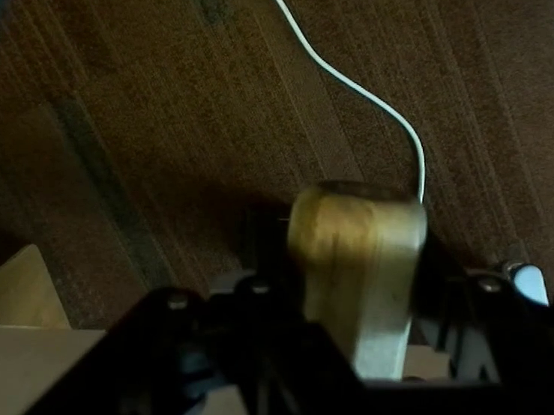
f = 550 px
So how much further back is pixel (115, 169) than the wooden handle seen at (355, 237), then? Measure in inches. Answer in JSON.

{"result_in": 32.0}

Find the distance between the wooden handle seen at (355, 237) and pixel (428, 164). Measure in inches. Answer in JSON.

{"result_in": 37.9}

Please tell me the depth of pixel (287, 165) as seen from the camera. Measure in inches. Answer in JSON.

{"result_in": 39.6}

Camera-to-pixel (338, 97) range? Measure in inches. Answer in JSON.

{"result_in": 39.1}

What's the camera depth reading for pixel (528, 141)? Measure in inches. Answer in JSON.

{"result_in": 42.6}

